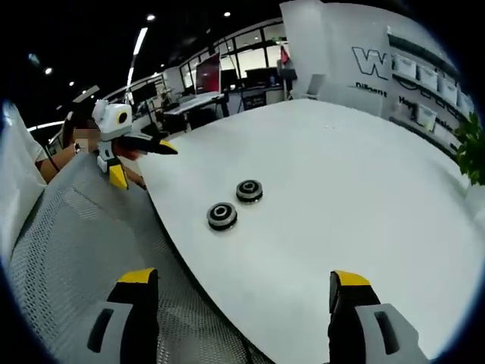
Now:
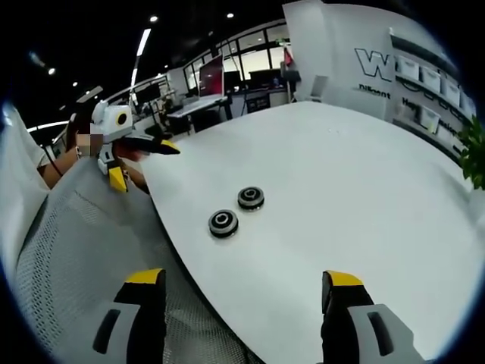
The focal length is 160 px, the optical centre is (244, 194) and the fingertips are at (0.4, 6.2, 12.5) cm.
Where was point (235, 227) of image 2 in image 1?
[234, 220]
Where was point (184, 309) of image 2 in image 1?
[183, 305]
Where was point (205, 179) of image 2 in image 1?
[203, 173]
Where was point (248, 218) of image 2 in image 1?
[246, 210]
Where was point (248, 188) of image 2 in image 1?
[247, 181]
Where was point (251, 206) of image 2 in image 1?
[249, 199]
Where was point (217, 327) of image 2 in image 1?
[217, 323]
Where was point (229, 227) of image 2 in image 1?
[227, 220]
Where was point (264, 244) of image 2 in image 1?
[264, 238]
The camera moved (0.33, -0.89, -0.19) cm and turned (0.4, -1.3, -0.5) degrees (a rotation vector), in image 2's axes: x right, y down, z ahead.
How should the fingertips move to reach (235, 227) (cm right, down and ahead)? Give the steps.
In image 1: (234, 220)
Lens distortion: small
Corrected for the turn = (234, 220) rotated by (-0.4, 1.3, 0.5) degrees = (237, 221)
Shift in y = 221 - 227 = -6 px, too small to triangulate
Depth ≈ 22.4 cm
Right of the camera = (x - centre x) × depth / focal length = (235 - 244) × 22.4 / 160 = -1.3 cm
Down from the camera = (y - centre y) × depth / focal length = (227 - 194) × 22.4 / 160 = 4.6 cm
From the fingertips = (right, down, depth) - fingertips = (-1.3, 4.6, 22.4) - (0.4, 6.2, 12.5) = (-1.7, -1.6, 9.9) cm
Would closing now pinch that exact spot? no
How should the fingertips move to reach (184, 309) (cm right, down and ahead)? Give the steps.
In image 1: (183, 305)
Lens distortion: too large to triangulate
Depth ≈ 14.1 cm
Right of the camera ≈ -6.9 cm
Down from the camera ≈ 13.2 cm
From the fingertips = (right, down, depth) - fingertips = (-6.9, 13.2, 14.1) - (0.4, 6.2, 12.5) = (-7.3, 7.0, 1.6) cm
Would closing now pinch that exact spot? no
